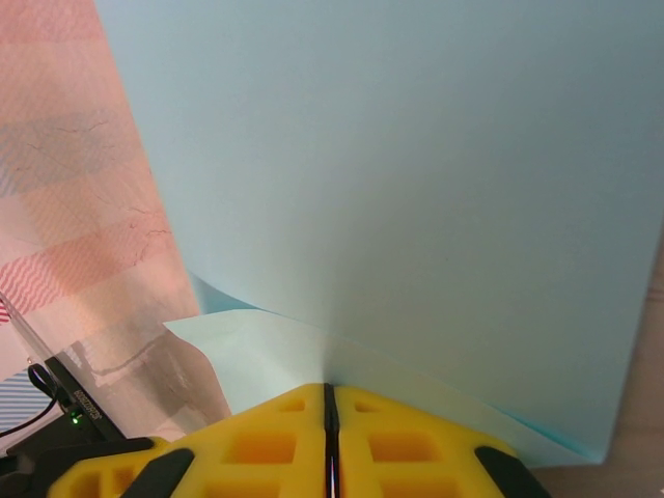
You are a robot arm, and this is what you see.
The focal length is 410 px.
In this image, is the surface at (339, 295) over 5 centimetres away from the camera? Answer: yes
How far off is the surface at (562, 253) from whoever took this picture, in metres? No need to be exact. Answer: ~0.05 metres
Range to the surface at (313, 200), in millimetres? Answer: ~70 millimetres
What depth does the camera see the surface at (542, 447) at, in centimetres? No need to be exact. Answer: ~6 centimetres
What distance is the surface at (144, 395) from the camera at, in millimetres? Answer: ~223 millimetres
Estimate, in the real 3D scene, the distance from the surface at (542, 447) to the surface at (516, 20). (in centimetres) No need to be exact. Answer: ~6 centimetres
